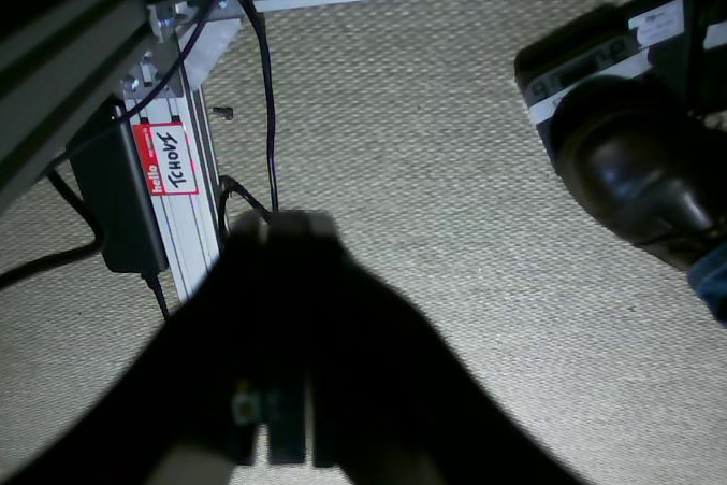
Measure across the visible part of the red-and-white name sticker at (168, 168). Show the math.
Real span: about 6.7 cm
Opposite edges: (159, 123), (174, 195)
Span in pixels = sqrt((174 - 159)^2 + (195 - 123)^2) = 74 px
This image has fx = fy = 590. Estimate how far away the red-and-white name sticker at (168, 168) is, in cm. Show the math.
Distance = focal length * real span / span in pixels = 590 * 6.7 / 74 = 53.4 cm
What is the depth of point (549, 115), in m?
0.53
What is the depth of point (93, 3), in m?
0.34
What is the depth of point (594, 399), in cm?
78.1
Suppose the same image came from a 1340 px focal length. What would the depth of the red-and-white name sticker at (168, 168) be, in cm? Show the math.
Distance = focal length * real span / span in pixels = 1340 * 6.7 / 74 = 121.3 cm
